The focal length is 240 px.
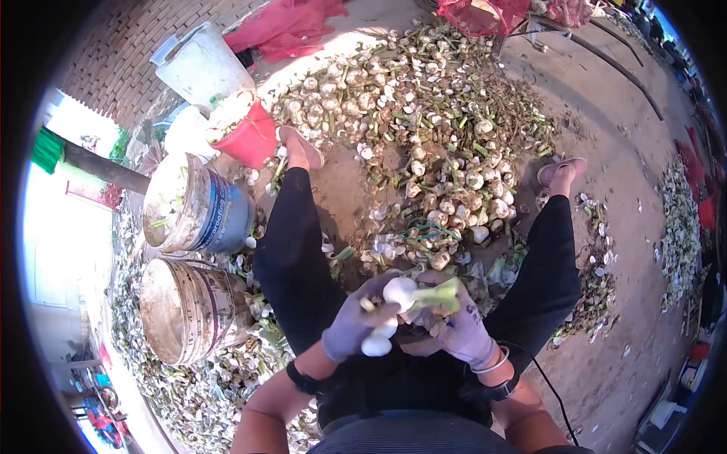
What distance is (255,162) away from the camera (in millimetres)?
841

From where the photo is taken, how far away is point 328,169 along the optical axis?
807mm

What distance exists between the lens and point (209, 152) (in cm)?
90.1

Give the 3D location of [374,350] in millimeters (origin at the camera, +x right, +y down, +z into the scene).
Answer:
(-8, 169, 307)

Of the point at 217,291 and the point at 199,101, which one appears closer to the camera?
the point at 217,291

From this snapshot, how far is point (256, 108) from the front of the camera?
646 millimetres

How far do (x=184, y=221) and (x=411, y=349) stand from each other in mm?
683

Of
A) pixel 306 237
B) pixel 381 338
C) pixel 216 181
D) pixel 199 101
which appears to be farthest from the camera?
pixel 199 101

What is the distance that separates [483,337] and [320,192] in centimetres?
68.6

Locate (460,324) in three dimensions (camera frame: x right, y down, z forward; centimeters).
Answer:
(10.7, 12.2, 28.3)

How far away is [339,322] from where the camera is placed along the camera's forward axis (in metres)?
0.325

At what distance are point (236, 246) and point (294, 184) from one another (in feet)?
1.224

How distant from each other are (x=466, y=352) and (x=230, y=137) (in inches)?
33.20

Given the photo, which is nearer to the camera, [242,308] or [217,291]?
[217,291]

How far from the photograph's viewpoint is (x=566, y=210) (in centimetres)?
55.8

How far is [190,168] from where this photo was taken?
468 millimetres

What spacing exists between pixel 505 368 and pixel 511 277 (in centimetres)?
44.0

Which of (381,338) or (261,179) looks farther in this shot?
(261,179)

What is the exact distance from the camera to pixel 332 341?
0.313 metres

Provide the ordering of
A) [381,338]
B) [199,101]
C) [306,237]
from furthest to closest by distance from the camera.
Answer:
[199,101], [306,237], [381,338]

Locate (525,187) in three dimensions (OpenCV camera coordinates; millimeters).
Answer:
(520, -164, 711)

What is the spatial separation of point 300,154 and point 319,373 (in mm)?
652

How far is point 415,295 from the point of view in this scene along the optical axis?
1.030 feet
